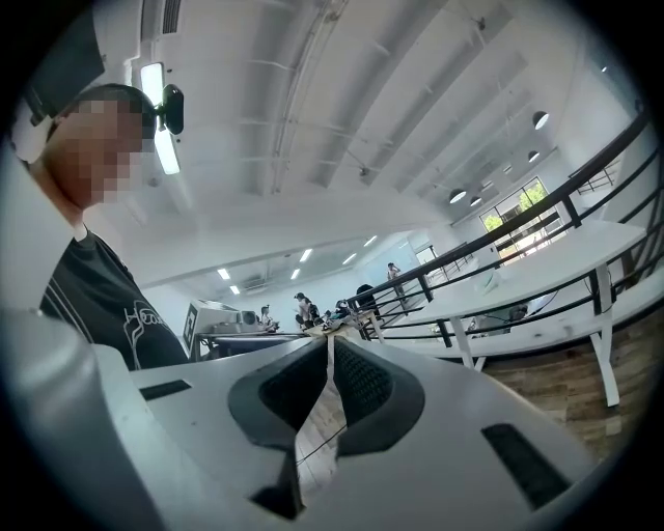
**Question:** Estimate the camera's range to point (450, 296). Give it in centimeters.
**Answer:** It's roughly 84.3 cm from the lens.

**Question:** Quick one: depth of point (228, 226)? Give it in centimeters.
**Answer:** Somewhere near 225.0 cm.

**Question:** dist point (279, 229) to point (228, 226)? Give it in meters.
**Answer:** Around 0.854 m.

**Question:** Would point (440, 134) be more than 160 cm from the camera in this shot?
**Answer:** yes

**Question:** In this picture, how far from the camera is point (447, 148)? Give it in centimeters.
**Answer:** I'd say 312.9 cm.

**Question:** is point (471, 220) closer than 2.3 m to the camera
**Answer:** no

